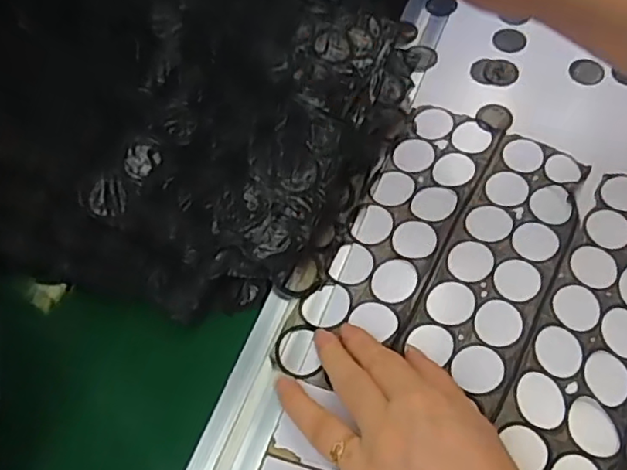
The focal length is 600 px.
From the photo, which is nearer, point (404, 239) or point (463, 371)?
point (463, 371)

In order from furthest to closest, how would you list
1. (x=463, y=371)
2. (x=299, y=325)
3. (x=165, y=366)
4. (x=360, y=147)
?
(x=165, y=366) > (x=360, y=147) > (x=299, y=325) > (x=463, y=371)

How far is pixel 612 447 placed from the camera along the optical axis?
312mm

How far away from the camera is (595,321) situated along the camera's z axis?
1.151ft

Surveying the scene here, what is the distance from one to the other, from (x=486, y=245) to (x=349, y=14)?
213 millimetres

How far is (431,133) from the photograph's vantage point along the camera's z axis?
44.5 centimetres

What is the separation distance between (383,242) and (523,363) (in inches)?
4.79

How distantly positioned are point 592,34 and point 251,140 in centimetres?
23.1

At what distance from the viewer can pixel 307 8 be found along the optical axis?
1.534 ft

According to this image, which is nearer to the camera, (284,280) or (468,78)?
(284,280)

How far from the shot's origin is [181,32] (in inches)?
19.28

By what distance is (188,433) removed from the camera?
49.1 centimetres

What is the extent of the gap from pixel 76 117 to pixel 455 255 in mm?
285

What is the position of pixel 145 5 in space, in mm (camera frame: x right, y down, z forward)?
(-125, -180, 507)

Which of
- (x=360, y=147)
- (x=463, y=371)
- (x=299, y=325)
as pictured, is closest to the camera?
(x=463, y=371)

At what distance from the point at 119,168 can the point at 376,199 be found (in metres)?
0.17

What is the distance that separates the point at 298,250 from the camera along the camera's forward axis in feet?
1.31

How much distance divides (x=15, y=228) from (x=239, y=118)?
0.16 metres

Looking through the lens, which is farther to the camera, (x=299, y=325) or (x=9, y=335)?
(x=9, y=335)

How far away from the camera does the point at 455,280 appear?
382mm

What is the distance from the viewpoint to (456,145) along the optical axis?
1.439 ft

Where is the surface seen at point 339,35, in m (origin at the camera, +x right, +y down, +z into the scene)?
(0.023, -0.151, 0.462)

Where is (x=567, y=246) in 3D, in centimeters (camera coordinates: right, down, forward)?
(17.2, 0.8, 38.2)
